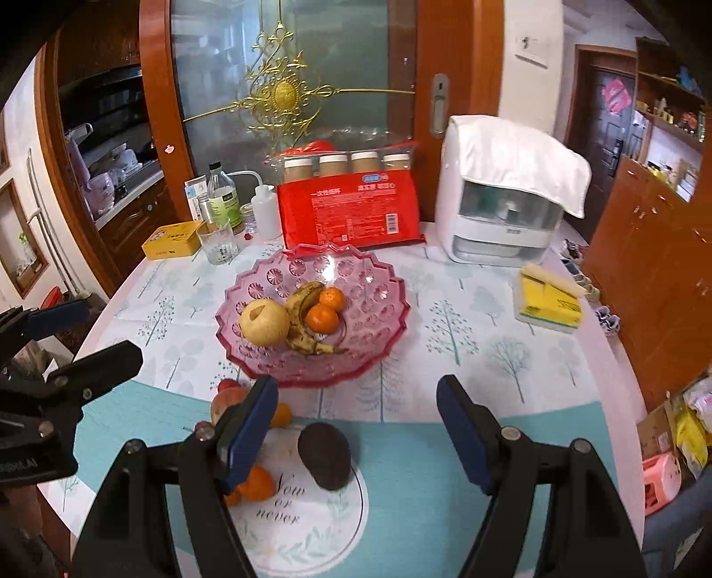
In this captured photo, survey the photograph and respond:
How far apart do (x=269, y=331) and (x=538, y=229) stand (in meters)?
0.524

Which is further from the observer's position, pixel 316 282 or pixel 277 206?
pixel 277 206

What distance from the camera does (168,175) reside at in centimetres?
60.1

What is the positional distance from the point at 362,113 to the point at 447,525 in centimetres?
76.8

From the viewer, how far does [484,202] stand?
1.410 feet

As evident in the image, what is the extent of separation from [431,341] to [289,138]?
1.849 feet

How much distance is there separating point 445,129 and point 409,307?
45.3 centimetres

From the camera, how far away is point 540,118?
41.3 cm

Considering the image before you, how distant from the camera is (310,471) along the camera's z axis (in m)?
0.251

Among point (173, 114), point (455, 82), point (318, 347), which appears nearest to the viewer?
point (318, 347)

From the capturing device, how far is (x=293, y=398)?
0.346m

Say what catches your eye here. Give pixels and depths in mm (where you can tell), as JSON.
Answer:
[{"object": "pink glass fruit bowl", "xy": [378, 307]}, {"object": "yellow pear", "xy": [263, 323], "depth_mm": 337}, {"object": "banana", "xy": [302, 311], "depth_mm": 422}, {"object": "dark avocado", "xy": [323, 456], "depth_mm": 250}]

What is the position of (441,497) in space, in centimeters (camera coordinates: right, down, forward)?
(9.9, 22.6, 25.0)

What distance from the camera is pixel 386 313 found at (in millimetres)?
392

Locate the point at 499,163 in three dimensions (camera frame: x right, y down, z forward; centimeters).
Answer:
(23.3, -23.4, 35.7)

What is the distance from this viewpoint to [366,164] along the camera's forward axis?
486 mm

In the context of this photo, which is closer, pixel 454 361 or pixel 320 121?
pixel 454 361

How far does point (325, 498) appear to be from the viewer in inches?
10.06
